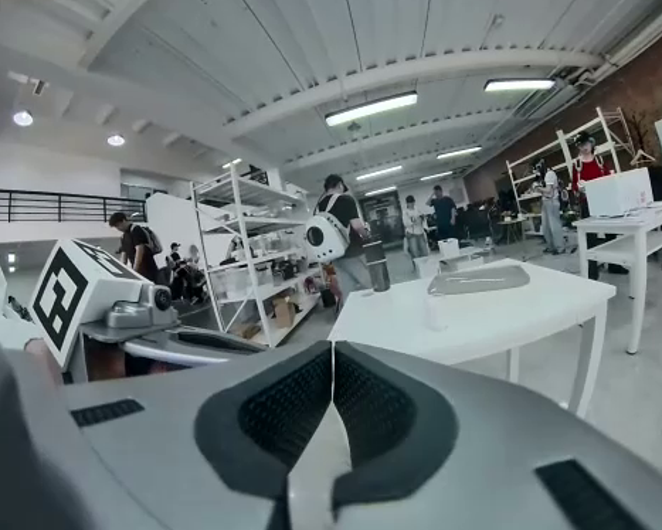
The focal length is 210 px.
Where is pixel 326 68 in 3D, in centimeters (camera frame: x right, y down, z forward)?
(-6.2, -217.4, 181.8)

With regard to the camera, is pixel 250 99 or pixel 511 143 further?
pixel 511 143

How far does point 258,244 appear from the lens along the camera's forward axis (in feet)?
9.238

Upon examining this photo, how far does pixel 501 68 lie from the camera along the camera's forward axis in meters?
1.794

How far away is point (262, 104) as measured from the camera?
223.4 centimetres

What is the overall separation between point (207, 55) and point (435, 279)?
2555 millimetres

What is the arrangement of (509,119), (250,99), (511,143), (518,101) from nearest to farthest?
(250,99)
(518,101)
(509,119)
(511,143)

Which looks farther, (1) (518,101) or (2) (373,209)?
(2) (373,209)

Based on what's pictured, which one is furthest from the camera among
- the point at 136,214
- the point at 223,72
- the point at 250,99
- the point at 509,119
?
the point at 136,214

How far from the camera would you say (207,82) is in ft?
5.265

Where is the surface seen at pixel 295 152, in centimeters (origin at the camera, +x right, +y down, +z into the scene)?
(-73.1, -225.6, 393.3)

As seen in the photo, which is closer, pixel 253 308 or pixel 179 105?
pixel 179 105

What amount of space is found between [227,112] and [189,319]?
128.60 inches

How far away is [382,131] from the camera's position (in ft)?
12.086

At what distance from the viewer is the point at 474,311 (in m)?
0.544

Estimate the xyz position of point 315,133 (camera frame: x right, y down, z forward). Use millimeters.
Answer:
(-290, -2312, 3372)

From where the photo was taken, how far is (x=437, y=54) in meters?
1.654

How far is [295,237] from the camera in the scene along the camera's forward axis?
325.7cm

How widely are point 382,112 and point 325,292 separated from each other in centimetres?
318.1

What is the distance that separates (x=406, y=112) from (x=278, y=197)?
2666 millimetres

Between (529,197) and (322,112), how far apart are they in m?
4.858

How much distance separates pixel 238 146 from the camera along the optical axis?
284.5 centimetres

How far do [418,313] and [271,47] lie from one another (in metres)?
2.447
